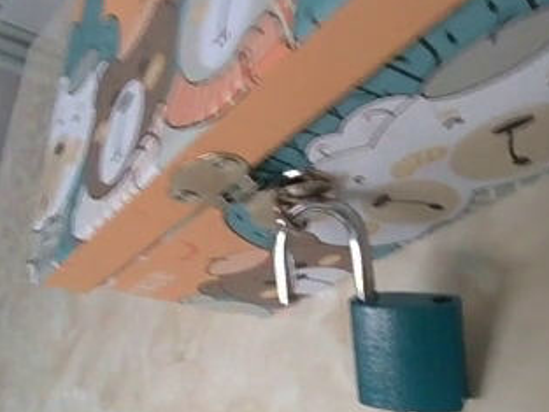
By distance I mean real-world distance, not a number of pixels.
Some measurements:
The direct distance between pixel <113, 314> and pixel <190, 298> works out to 152 mm.
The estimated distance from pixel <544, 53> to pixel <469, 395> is 77 mm.
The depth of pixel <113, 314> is 347 mm.
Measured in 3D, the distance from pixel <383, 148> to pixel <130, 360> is 212 mm.
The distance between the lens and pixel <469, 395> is 148 mm.
